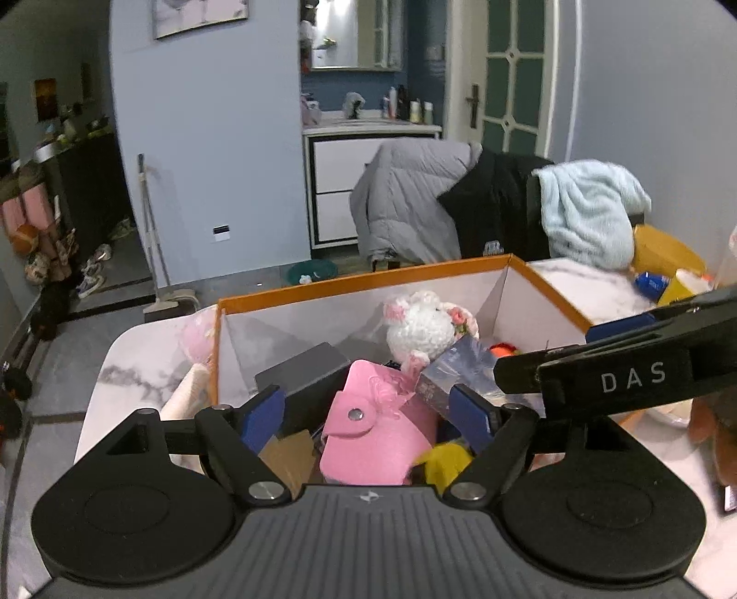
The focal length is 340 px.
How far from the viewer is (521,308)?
33.1cm

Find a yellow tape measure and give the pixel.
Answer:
(444,463)

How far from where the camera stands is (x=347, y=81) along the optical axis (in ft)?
5.968

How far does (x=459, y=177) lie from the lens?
78.1cm

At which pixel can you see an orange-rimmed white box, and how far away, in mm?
(359, 284), 294 mm

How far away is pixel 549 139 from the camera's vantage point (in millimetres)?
1014

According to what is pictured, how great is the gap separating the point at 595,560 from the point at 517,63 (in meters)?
1.695

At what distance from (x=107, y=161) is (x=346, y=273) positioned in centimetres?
250.3

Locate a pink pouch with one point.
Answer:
(373,438)

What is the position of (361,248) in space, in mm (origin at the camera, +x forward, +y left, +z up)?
(955, 21, 166)

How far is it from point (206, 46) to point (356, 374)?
162.2 cm

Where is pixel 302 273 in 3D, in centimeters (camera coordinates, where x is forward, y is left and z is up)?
(181.1, 35.2, 18.7)

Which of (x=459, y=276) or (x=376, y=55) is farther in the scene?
(x=376, y=55)

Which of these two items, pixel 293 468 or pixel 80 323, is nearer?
pixel 293 468

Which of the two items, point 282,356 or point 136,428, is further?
point 282,356

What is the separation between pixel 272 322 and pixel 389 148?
70.2 centimetres

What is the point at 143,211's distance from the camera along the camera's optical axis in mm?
1326

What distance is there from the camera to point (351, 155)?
166.0 cm

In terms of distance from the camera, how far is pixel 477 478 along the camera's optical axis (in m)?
0.064

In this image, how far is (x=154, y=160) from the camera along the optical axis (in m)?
1.274
